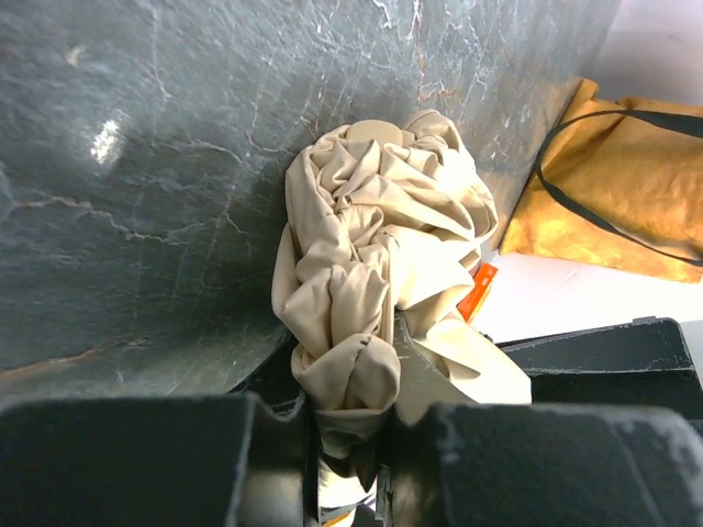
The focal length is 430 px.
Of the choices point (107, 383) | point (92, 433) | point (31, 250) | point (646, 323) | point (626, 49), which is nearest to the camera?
point (92, 433)

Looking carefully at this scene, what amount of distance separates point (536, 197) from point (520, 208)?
3.7 cm

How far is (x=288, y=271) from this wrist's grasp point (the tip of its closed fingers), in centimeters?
5.7

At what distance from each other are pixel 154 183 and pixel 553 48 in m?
0.336

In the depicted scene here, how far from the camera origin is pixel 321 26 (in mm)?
91

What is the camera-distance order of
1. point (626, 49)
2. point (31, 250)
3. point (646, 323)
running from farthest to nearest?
1. point (626, 49)
2. point (646, 323)
3. point (31, 250)

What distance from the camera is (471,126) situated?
0.751 feet

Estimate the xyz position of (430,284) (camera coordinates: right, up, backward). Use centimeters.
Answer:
(1.9, -0.5, -11.4)

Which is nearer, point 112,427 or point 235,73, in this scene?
point 112,427

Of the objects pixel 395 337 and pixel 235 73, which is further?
pixel 395 337

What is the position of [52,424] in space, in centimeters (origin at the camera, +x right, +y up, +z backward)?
(-2.3, -1.2, -3.2)

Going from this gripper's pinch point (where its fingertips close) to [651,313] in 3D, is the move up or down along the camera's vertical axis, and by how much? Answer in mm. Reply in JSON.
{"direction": "down", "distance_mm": 65}

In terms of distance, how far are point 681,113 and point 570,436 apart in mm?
657

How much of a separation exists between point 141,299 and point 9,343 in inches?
0.89

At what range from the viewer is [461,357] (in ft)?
0.420

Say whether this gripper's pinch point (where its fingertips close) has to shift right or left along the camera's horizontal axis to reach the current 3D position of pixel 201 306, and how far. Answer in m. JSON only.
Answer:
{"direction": "left", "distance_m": 0.035}

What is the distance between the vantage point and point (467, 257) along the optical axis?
13.3 cm

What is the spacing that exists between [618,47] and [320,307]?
760mm

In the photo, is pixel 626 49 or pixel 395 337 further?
pixel 626 49

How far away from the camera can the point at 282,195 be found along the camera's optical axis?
10.9 centimetres

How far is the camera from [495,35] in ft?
0.622

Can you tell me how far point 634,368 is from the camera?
6.56 inches

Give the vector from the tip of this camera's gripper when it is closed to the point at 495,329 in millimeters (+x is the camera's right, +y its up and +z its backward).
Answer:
(257, -101, -648)

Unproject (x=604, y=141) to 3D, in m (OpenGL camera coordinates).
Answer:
(0.337, 0.169, -0.584)

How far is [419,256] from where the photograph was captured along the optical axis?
0.364ft

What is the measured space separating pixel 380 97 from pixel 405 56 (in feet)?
0.049

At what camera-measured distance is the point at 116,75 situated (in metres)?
0.060
